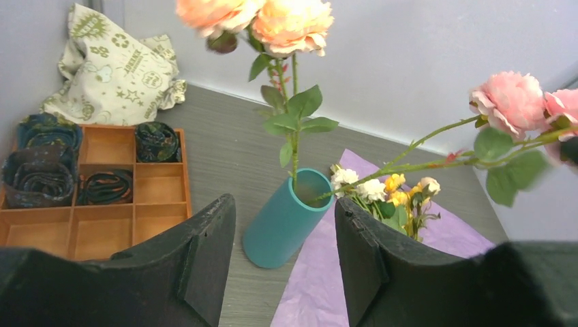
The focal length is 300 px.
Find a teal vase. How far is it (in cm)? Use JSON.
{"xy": [283, 224], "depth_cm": 42.8}
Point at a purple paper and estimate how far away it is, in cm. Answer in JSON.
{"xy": [311, 306], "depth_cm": 52.6}
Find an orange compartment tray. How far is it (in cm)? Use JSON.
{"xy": [81, 233], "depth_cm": 46.6}
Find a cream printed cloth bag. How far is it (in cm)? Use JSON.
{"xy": [119, 71], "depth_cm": 57.0}
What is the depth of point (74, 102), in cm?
55.8
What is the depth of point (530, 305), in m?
0.033
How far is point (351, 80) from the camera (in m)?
0.792
